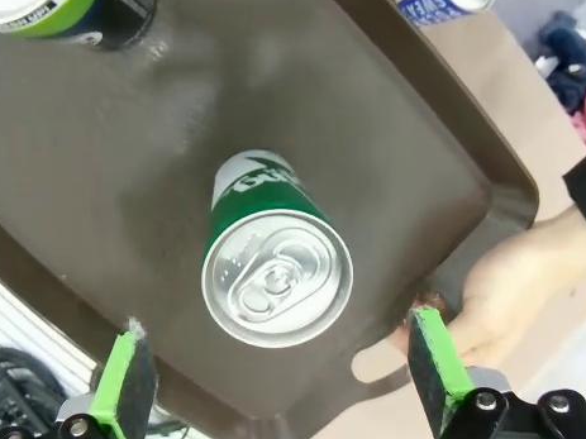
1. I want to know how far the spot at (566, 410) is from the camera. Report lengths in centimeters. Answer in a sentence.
The spot at (566, 410) has a depth from the camera of 8.6cm.
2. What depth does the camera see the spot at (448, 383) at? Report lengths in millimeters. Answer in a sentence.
The distance between the lens and the spot at (448, 383) is 103mm.
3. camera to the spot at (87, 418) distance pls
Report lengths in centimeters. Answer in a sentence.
The depth of the spot at (87, 418) is 9.5cm.
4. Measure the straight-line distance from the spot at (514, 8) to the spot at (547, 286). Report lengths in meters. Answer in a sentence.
The spot at (514, 8) and the spot at (547, 286) are 1.432m apart.
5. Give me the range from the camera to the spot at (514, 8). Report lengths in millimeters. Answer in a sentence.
Relative to the camera, the spot at (514, 8) sits at a depth of 1320mm.
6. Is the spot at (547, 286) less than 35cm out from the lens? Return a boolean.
True
